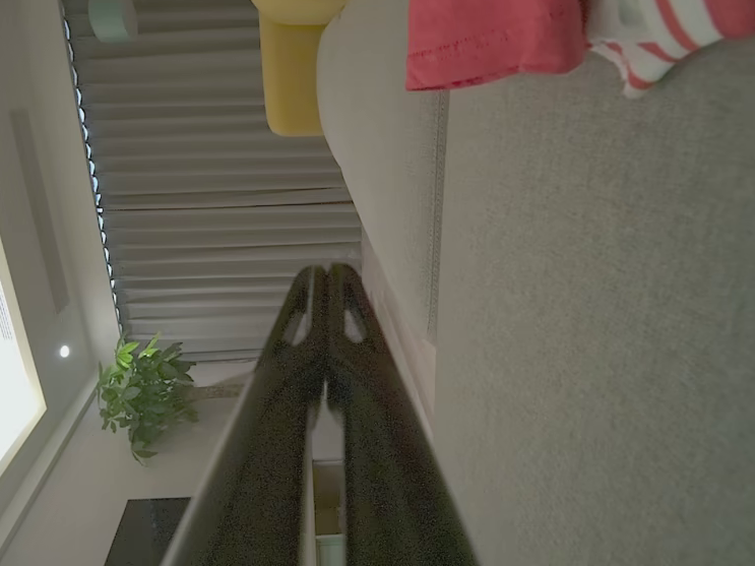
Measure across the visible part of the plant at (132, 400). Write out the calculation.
Actual span ≈ 59.0 cm
Opposite edges: (98, 403), (187, 396)
Span in the image = √((187 − 98)² + (403 − 396)²) = 89 px
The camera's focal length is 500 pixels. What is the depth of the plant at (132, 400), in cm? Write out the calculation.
Depth = focal length × actual span / span in the image = 500 × 59.0 / 89 = 331.5 cm
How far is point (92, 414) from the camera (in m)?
3.760
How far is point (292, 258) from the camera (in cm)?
396.8
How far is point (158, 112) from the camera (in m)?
3.588
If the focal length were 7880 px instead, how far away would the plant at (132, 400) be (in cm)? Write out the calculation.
Depth = focal length × actual span / span in the image = 7880 × 59.0 / 89 = 5223.8 cm
